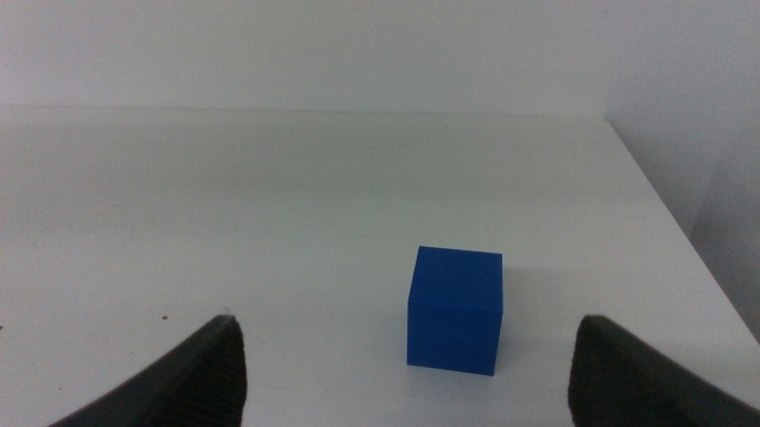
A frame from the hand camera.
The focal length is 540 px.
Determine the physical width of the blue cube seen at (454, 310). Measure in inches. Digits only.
1.9
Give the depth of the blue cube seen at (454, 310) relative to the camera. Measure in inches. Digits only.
10.9
